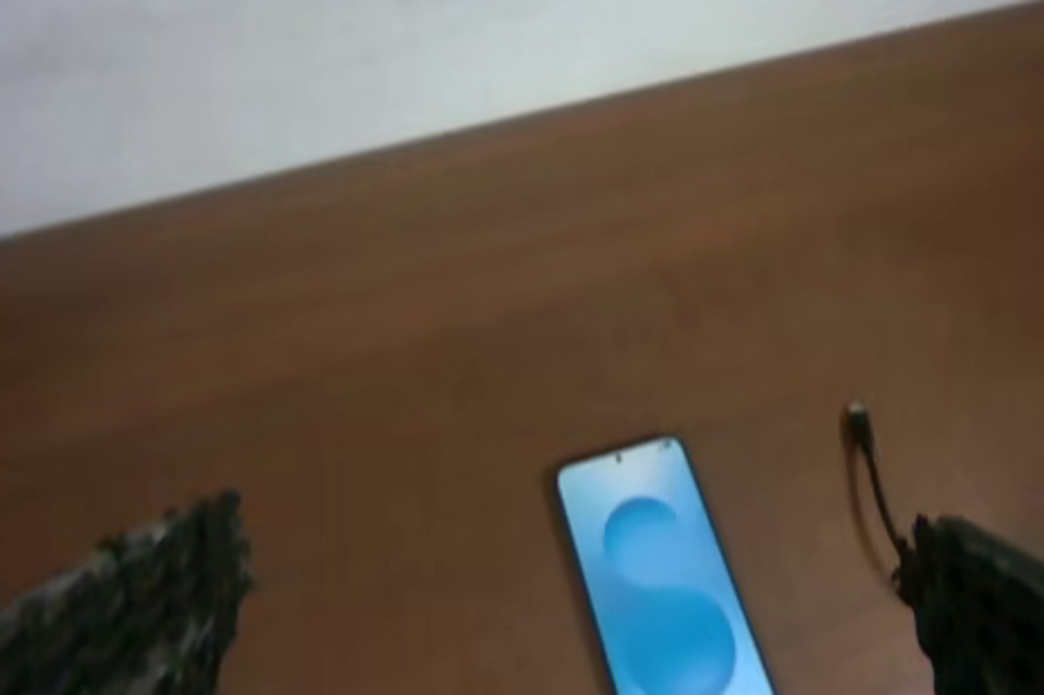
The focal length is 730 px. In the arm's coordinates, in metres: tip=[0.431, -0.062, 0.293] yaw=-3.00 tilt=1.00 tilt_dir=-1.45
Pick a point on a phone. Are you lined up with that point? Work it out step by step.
Phone: pixel (679, 646)
Going straight down, the gripper lands at: (563, 679)
Gap right in the image ≈ 0.058 m
Gap up in the image ≈ 0.014 m
Image right, in the arm's axes = (cos(yaw), sin(yaw)) = (cos(-3.00), sin(-3.00)) = (-0.990, -0.141)
Image up, in the arm's axes = (-sin(yaw), cos(yaw)) = (0.141, -0.990)
Move = gap right * image right + gap up * image up = 0.058 * (-0.990, -0.141) + 0.014 * (0.141, -0.990) = (-0.055, -0.022) m
Target = tip + move = (0.431, -0.062) + (-0.055, -0.022) = (0.376, -0.084) m
Distance to move = sqrt((-0.055)^2 + (-0.022)^2) = 0.059 m
Lined up (within 0.02 m)? 0.059 >= 0.02, so no
